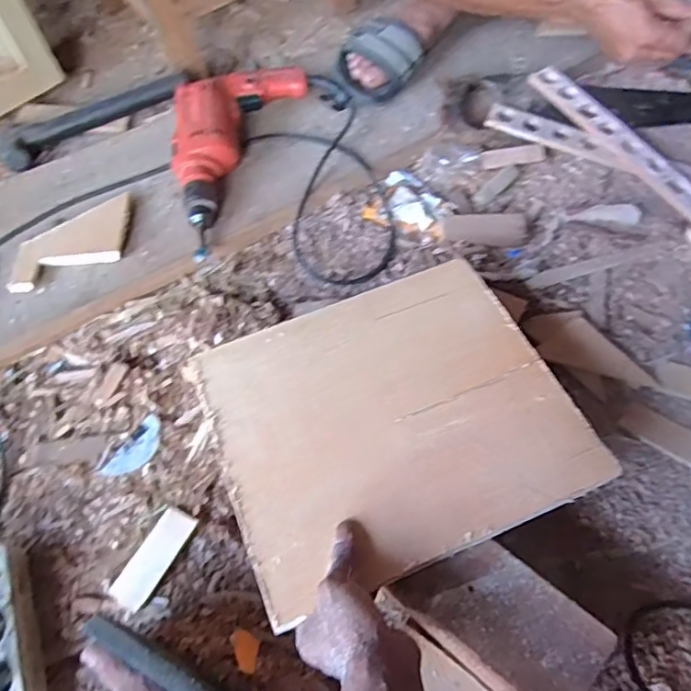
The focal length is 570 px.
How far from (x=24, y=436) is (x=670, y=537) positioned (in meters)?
0.69

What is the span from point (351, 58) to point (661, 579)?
786 mm

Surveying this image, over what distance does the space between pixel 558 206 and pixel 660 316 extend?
208mm

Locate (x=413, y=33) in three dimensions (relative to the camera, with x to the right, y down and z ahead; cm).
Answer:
(10.0, -46.0, 84.8)

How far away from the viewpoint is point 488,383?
553 mm

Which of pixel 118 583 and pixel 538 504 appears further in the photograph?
pixel 118 583

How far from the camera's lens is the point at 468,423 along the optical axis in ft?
1.74

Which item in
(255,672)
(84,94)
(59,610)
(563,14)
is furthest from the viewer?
(84,94)

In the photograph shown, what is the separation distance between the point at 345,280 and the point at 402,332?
0.18 meters

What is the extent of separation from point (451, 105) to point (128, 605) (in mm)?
741

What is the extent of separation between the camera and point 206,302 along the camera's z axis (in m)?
0.71

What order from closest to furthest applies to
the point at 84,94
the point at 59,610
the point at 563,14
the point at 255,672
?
the point at 255,672 < the point at 59,610 < the point at 563,14 < the point at 84,94

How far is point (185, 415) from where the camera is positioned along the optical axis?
0.65 metres

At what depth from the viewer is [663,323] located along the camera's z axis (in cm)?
69.8

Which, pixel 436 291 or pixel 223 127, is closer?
pixel 436 291

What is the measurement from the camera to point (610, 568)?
0.55m

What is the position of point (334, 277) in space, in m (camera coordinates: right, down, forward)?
(-0.014, -0.089, 0.749)

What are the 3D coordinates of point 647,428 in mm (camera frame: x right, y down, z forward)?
(327, 90, 623)

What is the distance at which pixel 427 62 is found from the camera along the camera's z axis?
90.7 cm

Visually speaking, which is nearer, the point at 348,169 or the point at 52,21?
the point at 348,169

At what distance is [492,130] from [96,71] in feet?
2.37

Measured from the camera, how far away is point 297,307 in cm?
73.1

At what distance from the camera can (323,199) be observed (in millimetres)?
784
